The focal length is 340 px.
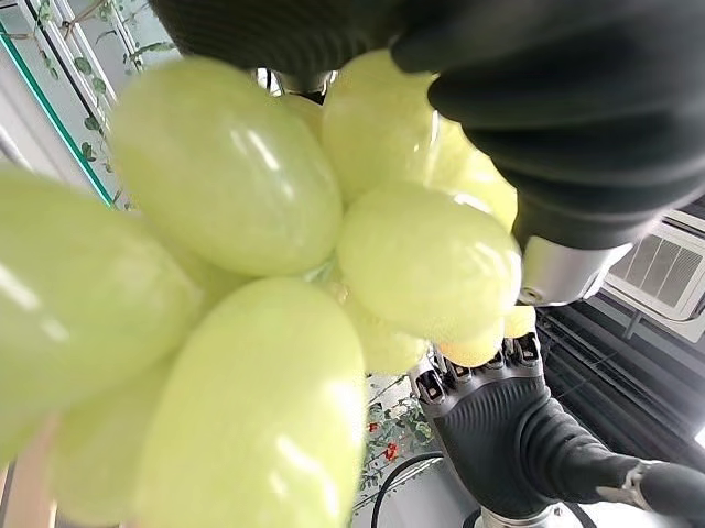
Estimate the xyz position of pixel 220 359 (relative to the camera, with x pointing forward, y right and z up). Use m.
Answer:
(0.055, -0.022, -0.012)

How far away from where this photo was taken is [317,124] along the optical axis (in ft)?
0.246

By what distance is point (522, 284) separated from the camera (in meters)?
0.090

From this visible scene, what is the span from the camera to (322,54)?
2.56 inches

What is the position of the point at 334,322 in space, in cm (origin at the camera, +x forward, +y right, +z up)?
(6.5, -0.5, -0.7)

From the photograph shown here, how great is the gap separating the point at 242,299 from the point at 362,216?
2.7cm

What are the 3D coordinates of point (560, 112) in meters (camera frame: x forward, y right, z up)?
(0.049, 0.028, 0.024)

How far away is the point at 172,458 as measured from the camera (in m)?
0.052

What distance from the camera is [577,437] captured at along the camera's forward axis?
19.4 centimetres

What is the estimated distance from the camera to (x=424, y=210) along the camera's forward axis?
63 mm

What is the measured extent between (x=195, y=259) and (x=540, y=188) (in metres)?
0.064

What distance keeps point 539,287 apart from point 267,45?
8.3 cm

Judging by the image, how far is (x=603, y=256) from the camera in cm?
7.6

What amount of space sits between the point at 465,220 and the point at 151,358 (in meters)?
0.060

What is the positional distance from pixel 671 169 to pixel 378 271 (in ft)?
0.157

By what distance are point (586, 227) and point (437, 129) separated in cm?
3.6

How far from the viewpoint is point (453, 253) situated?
0.061 metres

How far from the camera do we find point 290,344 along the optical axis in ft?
0.190
